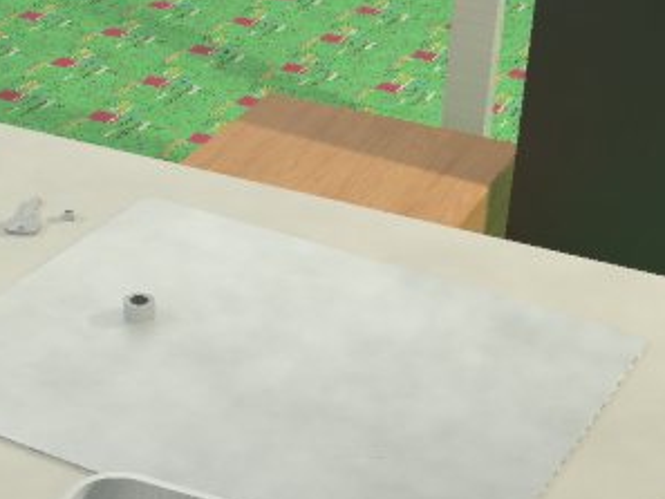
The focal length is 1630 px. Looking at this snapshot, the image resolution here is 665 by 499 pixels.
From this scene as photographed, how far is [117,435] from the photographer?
0.905 meters

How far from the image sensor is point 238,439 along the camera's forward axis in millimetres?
910

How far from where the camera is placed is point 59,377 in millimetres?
955

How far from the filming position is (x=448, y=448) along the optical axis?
916mm
